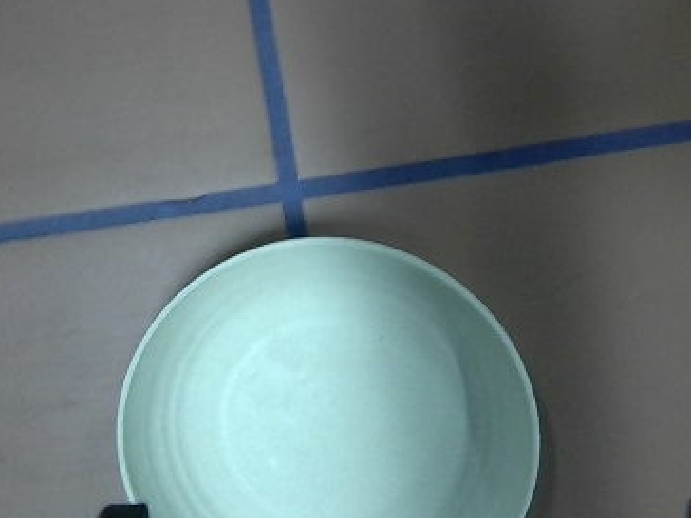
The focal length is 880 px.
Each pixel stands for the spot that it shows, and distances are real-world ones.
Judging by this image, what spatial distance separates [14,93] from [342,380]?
0.695ft

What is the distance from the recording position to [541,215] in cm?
42.0

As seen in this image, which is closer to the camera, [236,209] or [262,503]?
[236,209]

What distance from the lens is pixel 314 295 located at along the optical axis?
0.43m

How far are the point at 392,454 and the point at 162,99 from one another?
8.21 inches

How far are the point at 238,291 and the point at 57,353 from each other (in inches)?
3.95

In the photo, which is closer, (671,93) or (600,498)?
(671,93)

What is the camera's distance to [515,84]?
0.41m

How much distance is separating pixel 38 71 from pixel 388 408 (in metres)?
0.24

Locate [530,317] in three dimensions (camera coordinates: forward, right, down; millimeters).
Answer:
(431, 90, 29)

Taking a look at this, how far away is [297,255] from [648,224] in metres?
0.17

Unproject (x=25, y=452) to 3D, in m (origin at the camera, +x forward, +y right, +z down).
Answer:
(0.457, -0.164, 0.099)

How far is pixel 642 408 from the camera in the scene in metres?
0.44

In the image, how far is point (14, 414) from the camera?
0.45 metres

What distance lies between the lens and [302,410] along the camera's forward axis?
0.44 metres

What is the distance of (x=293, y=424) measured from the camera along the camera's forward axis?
1.461 ft

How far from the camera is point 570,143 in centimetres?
41.2

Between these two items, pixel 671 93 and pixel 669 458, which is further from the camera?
pixel 669 458

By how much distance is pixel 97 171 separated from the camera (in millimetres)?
425

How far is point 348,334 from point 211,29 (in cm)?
16.1

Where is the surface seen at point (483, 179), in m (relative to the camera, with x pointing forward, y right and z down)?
(0.418, 0.066, -0.038)
